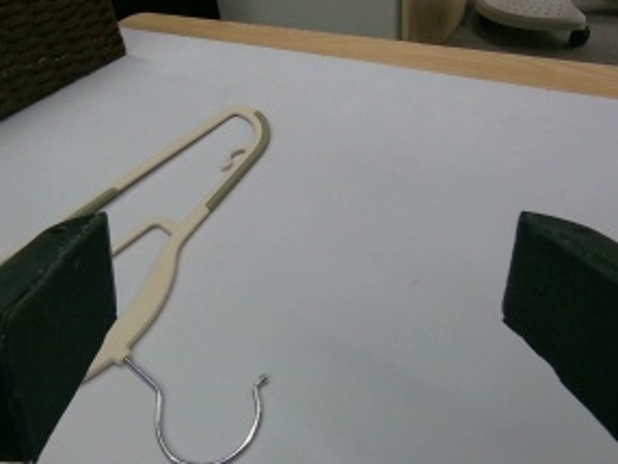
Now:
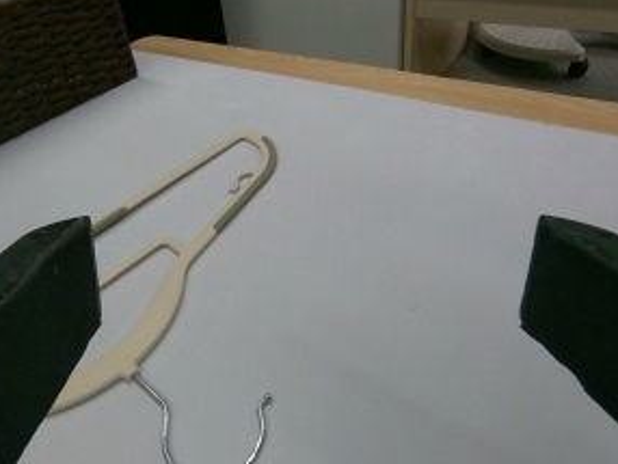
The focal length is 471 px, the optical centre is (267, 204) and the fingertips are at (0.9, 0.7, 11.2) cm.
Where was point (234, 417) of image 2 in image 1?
[229, 399]
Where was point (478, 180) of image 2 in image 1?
[477, 150]
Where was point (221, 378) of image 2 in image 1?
[215, 360]
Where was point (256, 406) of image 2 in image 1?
[251, 388]
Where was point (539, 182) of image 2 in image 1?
[540, 150]
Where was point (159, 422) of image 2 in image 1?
[152, 407]
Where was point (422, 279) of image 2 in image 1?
[418, 254]
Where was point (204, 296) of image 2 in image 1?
[197, 277]
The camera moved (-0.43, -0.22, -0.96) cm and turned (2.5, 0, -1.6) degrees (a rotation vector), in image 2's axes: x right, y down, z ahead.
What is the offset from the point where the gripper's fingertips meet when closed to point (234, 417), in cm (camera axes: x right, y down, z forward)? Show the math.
In image 1: (229, 399)
Lens distortion: small
Corrected for the turn = (229, 399) rotated by (-2.5, 0, 1.6) degrees = (222, 422)
Shift in x = 222 − 234 = -12 px
Pixels from centre = 222 − 267 = -45 px
Depth = (focal length × move right − pixels from centre × move ahead) / shift = (471 × (-0.43) − (-45) × (-0.96)) / (-12) = (-202.53 − 43.2) / (-12) = -245.73 / (-12) = 20.5 cm
Right of the camera = (x − centre x) × depth / focal length = (234 − 267) × 20.5 / 471 = -1.4 cm
Down from the camera = (y − centre y) × depth / focal length = (417 − 204) × 20.5 / 471 = 9.3 cm
Offset = (right, down, depth) − fingertips = (-1.4, 9.3, 20.5) − (0.9, 0.7, 11.2) = (-2.3, 8.6, 9.3) cm
Between the fingers? no
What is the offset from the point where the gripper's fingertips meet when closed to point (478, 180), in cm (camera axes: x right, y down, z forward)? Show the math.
In image 1: (477, 150)
Lens distortion: small
Corrected for the turn = (477, 150) rotated by (-2.5, 0, 1.6) degrees = (477, 177)
Shift in y = 177 − 180 = -3 px, too small to triangulate
Estimated depth ≈ 32.2 cm
Right of the camera = (x − centre x) × depth / focal length = (478 − 267) × 32.2 / 471 = 14.4 cm
Down from the camera = (y − centre y) × depth / focal length = (180 − 204) × 32.2 / 471 = -1.6 cm
Offset = (right, down, depth) − fingertips = (14.4, -1.6, 32.2) − (0.9, 0.7, 11.2) = (13.5, -2.3, 21.0) cm
Between the fingers? no
